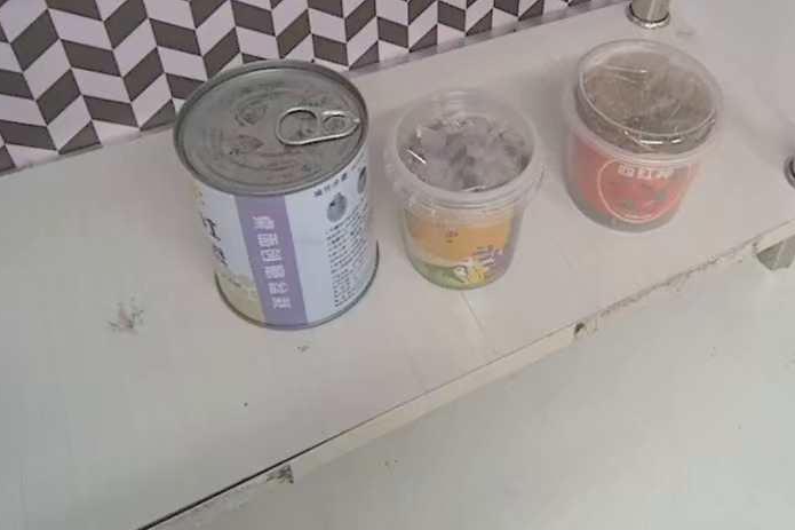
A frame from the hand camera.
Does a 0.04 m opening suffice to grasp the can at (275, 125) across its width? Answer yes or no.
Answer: no
